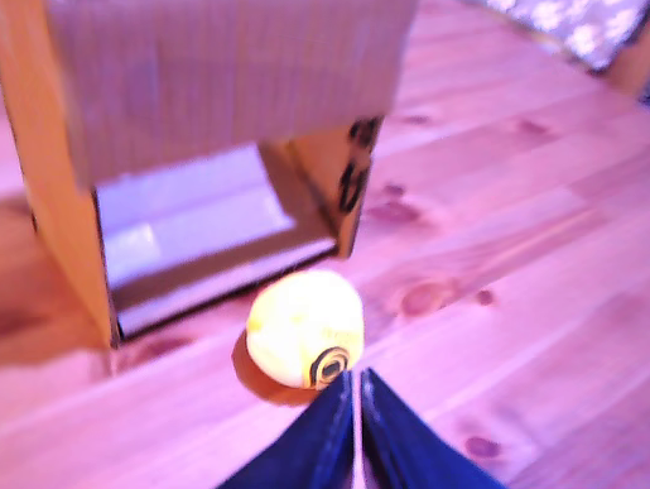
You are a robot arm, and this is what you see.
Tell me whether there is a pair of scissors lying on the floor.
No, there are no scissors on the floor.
Taking depth into account, what's the distance between the point located at <222, 67> and the footbag located at <304, 327>? Report lengths in mm. Leave out the unit.
106
How far away does the spot at <198, 330> sit from the point where this was shot? Report lengths in mm. Leave out the unit.
271
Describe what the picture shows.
A dark two-fingered gripper points at a yellow ball-like object with a dark ring marking, next to an open cardboard box on a knotty wooden surface.
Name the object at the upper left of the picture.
An open cardboard box
Is the point located at <222, 67> further away from the camera than the footbag located at <304, 327>? Return a boolean.
false
